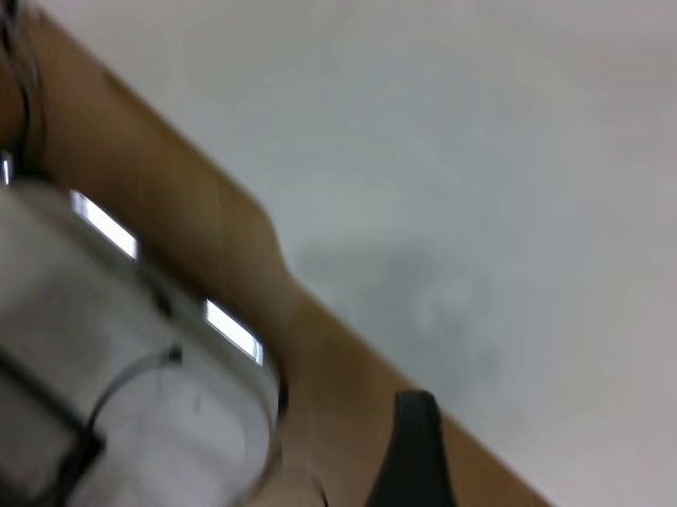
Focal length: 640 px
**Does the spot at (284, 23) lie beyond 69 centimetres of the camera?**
no

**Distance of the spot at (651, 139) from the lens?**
49.1 centimetres

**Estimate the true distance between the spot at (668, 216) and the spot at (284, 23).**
32.4 centimetres

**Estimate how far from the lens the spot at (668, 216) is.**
49.2 centimetres

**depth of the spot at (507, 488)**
49.1 centimetres

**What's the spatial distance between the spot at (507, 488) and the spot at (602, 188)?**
23.9 centimetres

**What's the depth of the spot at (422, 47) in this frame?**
48.4 centimetres

